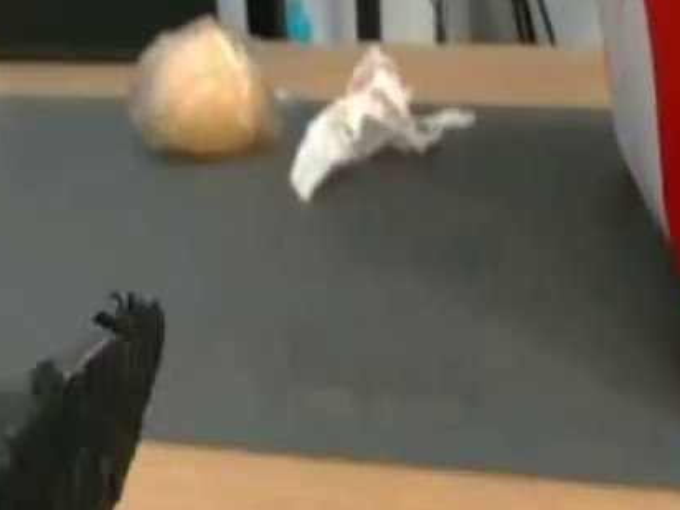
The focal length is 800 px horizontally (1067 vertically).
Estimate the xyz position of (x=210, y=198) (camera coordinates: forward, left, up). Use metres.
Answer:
(0.476, 0.073, 0.024)

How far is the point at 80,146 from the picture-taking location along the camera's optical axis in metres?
0.58

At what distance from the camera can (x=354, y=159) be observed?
1.681ft

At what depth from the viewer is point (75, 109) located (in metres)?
0.67

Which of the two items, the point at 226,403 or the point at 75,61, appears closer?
the point at 226,403

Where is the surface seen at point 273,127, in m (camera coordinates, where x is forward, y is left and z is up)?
(0.563, 0.044, 0.065)

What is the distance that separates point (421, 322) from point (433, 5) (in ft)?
6.21

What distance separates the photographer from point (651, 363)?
293mm

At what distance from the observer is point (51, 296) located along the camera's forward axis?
382 mm

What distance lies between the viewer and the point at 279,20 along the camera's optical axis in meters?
1.08

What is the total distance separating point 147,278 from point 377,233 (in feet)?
0.38

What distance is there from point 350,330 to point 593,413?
0.11 metres

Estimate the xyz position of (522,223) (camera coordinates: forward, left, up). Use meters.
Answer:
(0.415, -0.096, 0.013)

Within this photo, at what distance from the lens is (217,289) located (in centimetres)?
37.7

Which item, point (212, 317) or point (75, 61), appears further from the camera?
point (75, 61)

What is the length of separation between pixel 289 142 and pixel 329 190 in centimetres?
9.5

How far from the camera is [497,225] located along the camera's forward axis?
1.369ft

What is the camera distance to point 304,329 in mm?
340

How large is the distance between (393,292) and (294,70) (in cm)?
43.9

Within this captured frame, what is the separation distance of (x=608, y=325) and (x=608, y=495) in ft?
0.32
